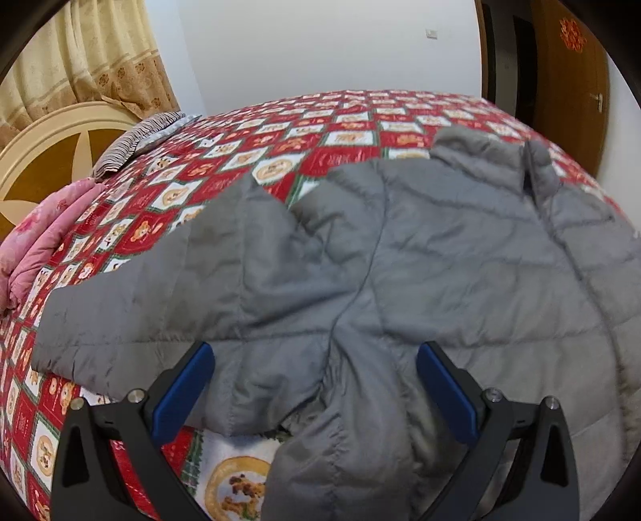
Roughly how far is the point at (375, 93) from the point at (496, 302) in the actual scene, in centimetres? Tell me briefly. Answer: Looks like 101.9 centimeters.
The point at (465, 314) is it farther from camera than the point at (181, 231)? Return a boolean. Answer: false
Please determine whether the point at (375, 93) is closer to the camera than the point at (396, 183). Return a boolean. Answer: false
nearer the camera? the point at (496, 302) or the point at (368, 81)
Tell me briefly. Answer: the point at (496, 302)
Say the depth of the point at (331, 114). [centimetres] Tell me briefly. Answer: Close to 53.0 centimeters.
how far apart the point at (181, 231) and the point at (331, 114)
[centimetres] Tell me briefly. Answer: That's roughly 52.1 centimeters.
